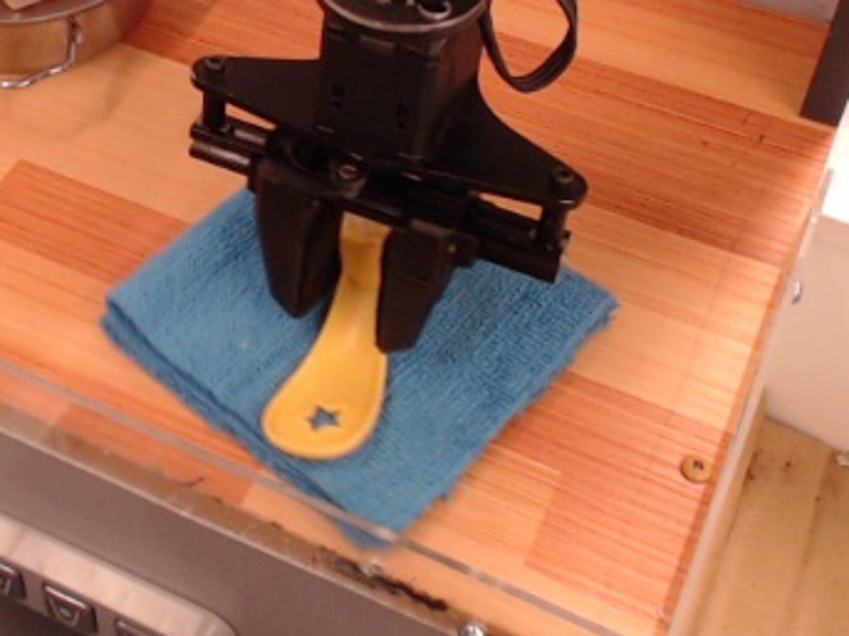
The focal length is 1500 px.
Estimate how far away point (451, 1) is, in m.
0.335
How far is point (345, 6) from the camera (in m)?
0.332
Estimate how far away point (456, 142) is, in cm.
36.7
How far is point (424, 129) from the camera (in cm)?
35.4
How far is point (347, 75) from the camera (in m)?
0.353
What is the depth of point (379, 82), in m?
0.350
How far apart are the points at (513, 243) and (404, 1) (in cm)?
7.5
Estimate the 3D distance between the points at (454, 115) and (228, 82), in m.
0.057
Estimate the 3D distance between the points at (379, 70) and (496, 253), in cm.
6.1
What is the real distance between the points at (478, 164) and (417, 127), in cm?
2.0
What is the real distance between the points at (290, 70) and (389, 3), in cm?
5.8
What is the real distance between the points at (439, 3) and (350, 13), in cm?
2.0
